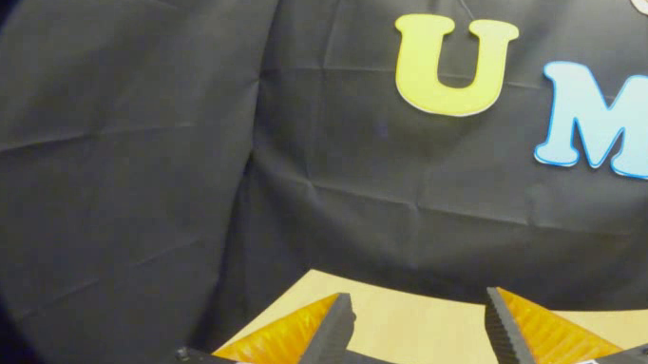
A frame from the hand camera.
Could you estimate how far pixel (243, 167) is from the camera? Use cm. A rough figure will do. Answer: roughly 129 centimeters
How far is pixel (313, 41) from where the picture was taken? Use cm. A rough figure will do. Answer: roughly 106 centimeters
How far is pixel (193, 173) from me, looking through this camera? Use cm. A rough figure will do. Answer: roughly 104 centimeters
Pixel (591, 309) or pixel (252, 18), which one's closer? Answer: pixel (591, 309)
